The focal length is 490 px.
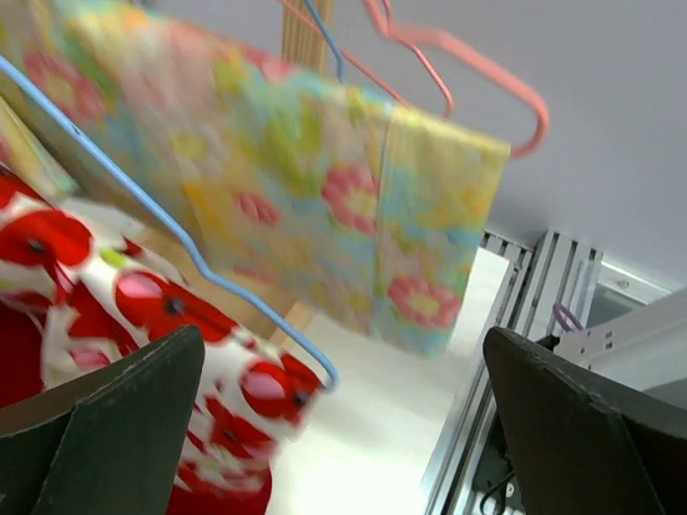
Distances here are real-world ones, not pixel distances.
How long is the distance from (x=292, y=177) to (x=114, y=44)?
108mm

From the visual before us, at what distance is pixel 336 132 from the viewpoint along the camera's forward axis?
9.12 inches

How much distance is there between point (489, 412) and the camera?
56.7 cm

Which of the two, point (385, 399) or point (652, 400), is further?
point (385, 399)

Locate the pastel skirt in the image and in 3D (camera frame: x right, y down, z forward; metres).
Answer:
[314,186], at (-0.015, -0.038, 0.262)

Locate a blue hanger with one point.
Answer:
[142,196]

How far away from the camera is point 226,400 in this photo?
23.2 centimetres

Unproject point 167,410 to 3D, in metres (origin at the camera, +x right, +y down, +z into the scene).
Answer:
(-0.043, 0.038, 0.119)

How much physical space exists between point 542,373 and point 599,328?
36.5 centimetres

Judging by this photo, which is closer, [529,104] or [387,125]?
[387,125]

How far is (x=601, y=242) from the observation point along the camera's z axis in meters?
0.713

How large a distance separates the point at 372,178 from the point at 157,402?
0.159m

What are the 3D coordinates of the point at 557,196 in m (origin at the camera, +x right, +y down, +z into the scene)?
(0.306, -0.087, 0.689)

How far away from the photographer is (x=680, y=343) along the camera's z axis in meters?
0.335

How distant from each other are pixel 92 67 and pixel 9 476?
250mm

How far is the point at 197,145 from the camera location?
0.278 meters

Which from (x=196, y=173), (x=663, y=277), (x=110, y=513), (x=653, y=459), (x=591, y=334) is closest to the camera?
(x=653, y=459)

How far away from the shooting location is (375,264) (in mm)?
291

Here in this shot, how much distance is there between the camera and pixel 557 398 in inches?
3.88
